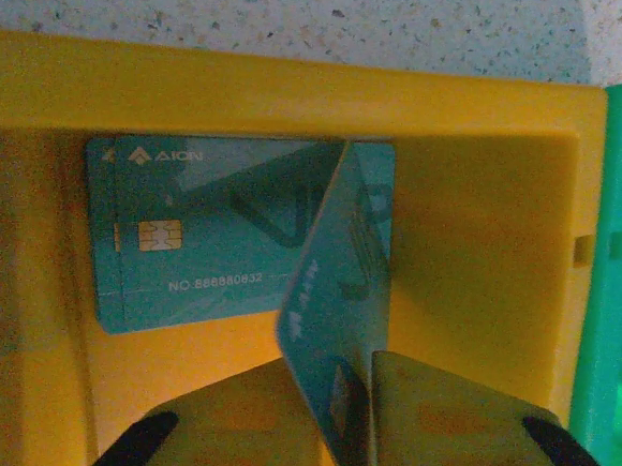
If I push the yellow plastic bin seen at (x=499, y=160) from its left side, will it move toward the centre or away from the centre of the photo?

Away from the centre.

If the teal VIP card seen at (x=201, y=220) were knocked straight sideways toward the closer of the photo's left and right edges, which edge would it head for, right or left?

Left.

